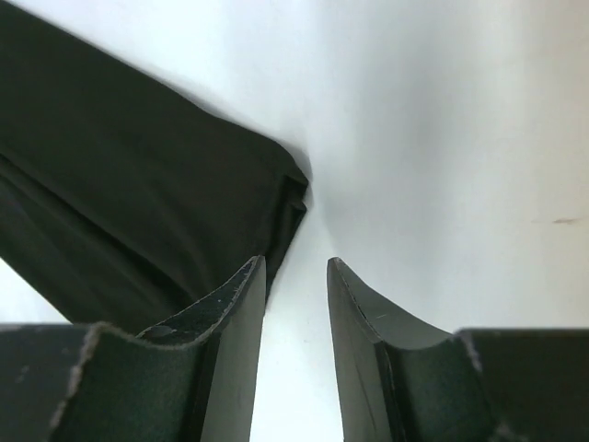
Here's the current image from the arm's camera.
As far as I can tell, the spot at <495, 74> is 0.15 m from the camera.
In camera coordinates, the spot at <272, 256> has a depth of 0.22 m.
The camera is separated from the spot at <219, 351> by 0.07 m.
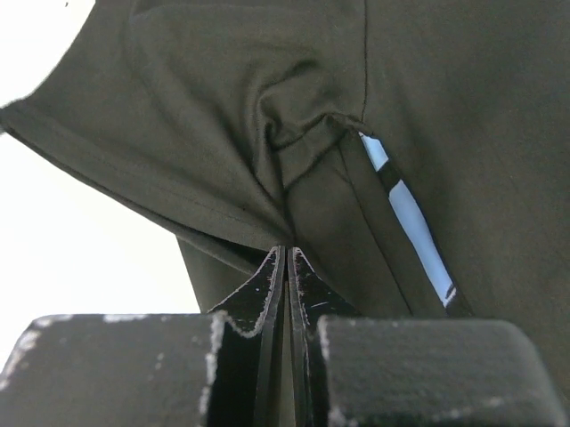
As far as I can tell, the spot at <197, 200> is 0.17 m from the camera.
In camera coordinates, the spot at <548, 125> has a depth of 0.11 m.
The camera is separated from the spot at <220, 126> by 0.16 m.
